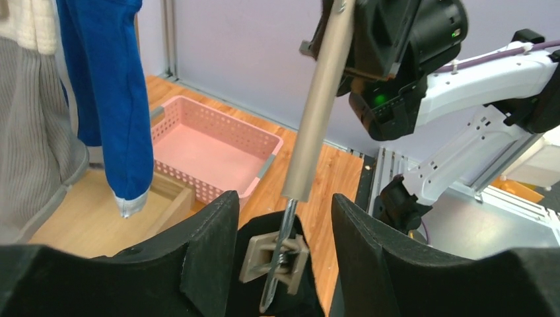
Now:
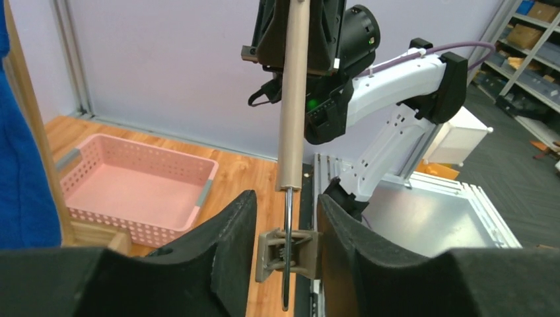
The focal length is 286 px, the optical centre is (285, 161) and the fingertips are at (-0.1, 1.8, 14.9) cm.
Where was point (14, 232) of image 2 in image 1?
[121, 165]
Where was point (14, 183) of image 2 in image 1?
[127, 124]
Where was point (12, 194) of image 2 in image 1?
[124, 133]
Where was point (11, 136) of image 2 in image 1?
[131, 82]
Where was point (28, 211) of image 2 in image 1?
[133, 149]
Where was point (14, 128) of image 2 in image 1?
[134, 76]
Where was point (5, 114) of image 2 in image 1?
[130, 63]
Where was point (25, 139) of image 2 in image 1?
[140, 86]
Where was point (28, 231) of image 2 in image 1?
[131, 167]
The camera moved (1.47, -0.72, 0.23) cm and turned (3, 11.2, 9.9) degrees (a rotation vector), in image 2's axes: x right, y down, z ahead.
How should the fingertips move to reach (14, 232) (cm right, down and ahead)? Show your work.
In image 1: (121, 165)
Lens distortion: small, but the shift is too small to rely on once the turn is undone
Depth by eye ≈ 17.4 cm
Right of the camera ≈ -16.7 cm
Down from the camera ≈ 4.4 cm
From the fingertips = (right, down, depth) - fingertips = (-16.7, 4.4, 17.4) - (-0.1, 1.8, 14.9) = (-16.6, 2.6, 2.5) cm
Would the fingertips close on that exact spot? no
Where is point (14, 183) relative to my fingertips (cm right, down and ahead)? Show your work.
In image 1: (127, 124)
Lens distortion: small, but the shift is too small to rely on once the turn is undone
Depth by eye ≈ 16.6 cm
Right of the camera ≈ -16.0 cm
Down from the camera ≈ 1.3 cm
From the fingertips = (right, down, depth) - fingertips = (-16.0, 1.3, 16.6) - (-0.1, 1.8, 14.9) = (-15.9, -0.5, 1.7) cm
Would the fingertips close on that exact spot? no
